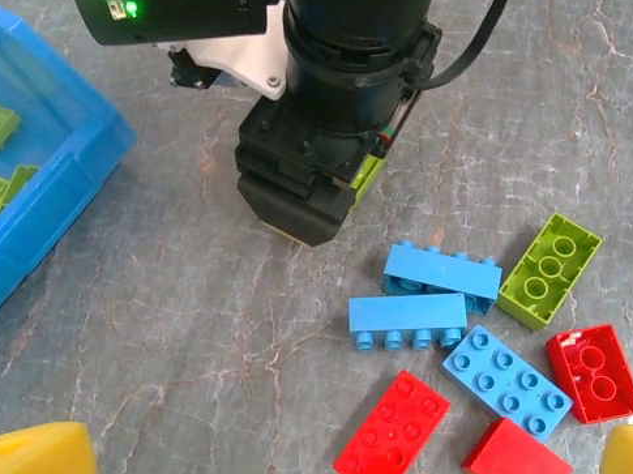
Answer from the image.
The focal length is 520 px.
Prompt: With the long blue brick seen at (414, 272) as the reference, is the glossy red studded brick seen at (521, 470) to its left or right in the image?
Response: Right.

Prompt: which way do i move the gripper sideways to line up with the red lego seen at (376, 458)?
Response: Right.

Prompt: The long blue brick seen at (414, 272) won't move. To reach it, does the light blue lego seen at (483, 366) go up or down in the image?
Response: Up.

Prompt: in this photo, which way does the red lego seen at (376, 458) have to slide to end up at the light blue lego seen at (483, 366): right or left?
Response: Right.

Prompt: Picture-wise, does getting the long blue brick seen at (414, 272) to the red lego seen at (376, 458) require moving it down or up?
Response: Down.

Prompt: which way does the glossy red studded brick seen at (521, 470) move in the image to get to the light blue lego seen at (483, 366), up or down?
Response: Up.

